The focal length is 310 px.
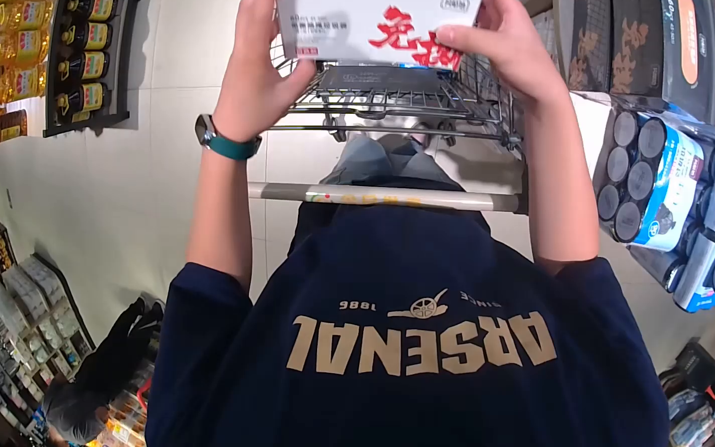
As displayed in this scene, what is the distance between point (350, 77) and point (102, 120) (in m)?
1.65

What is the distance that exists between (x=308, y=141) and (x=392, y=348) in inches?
47.81

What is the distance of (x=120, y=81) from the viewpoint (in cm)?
120.8

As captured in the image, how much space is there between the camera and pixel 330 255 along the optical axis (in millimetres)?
364

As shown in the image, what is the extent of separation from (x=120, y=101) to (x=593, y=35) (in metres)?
1.97

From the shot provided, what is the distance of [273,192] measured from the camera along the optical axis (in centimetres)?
46.1

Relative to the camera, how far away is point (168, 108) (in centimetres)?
137.2

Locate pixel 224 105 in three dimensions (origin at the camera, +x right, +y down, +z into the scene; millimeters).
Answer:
(-120, -103, 243)

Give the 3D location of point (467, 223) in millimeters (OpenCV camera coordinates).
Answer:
(152, 2, 410)

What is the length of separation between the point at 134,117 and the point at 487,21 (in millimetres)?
1863

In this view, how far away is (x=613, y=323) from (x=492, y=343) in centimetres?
13.1

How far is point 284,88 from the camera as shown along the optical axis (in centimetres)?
24.6

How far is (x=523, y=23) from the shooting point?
0.20 m

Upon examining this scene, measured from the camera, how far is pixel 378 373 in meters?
0.20

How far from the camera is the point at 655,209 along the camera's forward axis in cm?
23.6

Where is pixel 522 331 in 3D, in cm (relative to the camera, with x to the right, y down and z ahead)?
(13.3, 9.0, 21.5)

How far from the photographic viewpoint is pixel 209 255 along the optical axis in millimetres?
312

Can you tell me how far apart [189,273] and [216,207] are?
92 mm
